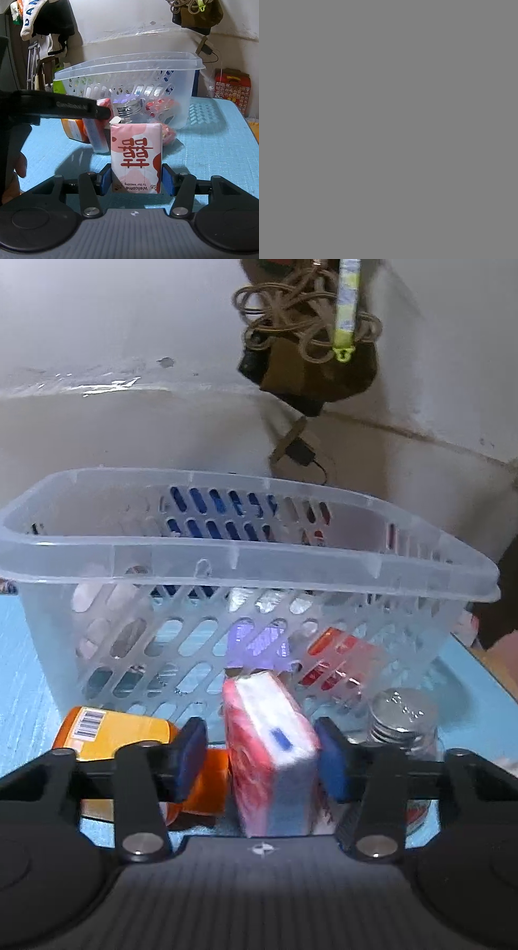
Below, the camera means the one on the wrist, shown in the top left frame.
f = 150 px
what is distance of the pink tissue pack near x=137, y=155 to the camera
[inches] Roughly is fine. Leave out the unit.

5

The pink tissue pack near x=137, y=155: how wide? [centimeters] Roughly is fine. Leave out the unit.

4

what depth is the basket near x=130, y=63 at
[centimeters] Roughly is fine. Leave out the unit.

20

